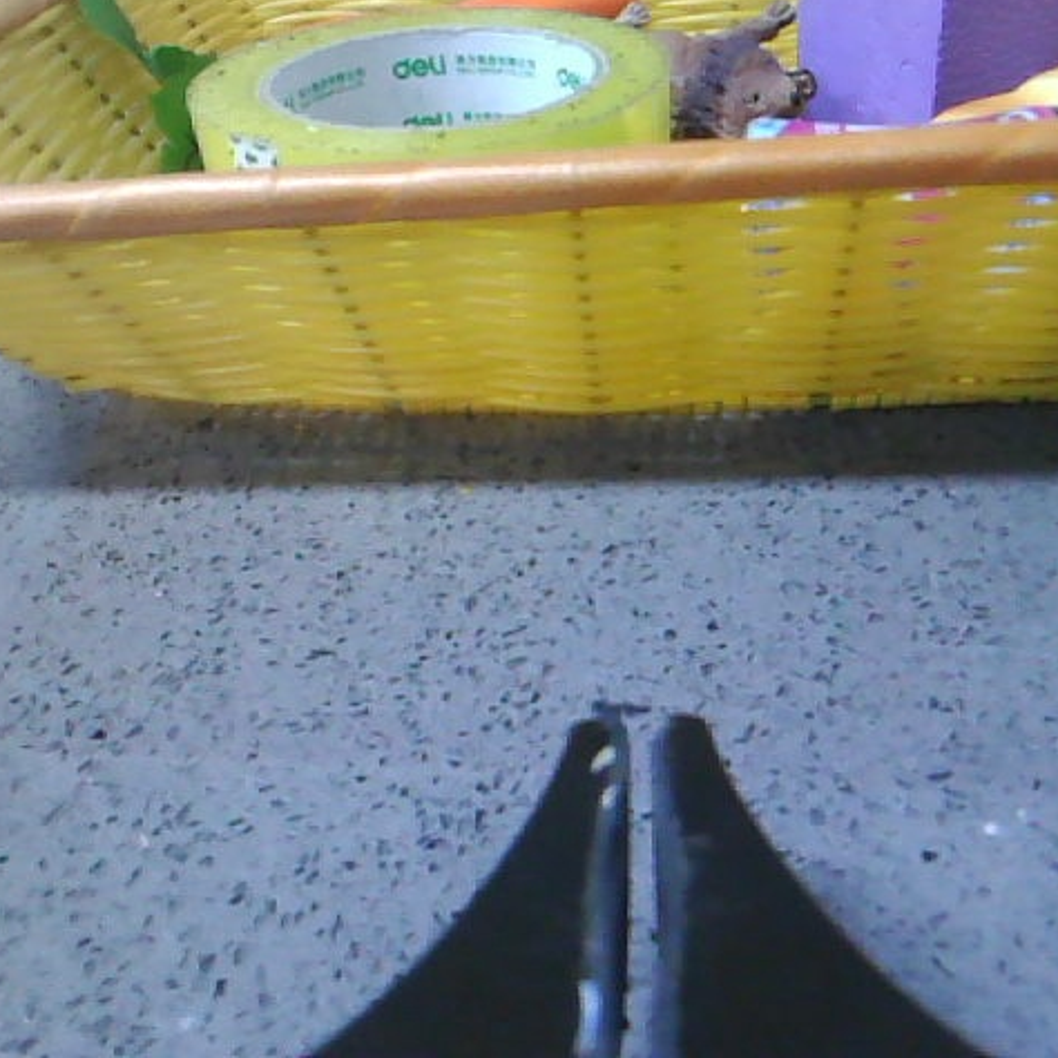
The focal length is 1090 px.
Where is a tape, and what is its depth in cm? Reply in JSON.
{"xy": [425, 81], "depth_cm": 29.7}
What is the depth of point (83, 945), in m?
0.15
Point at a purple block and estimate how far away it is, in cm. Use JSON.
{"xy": [896, 54], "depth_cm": 31.3}
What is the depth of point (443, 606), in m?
0.20
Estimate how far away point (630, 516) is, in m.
0.21
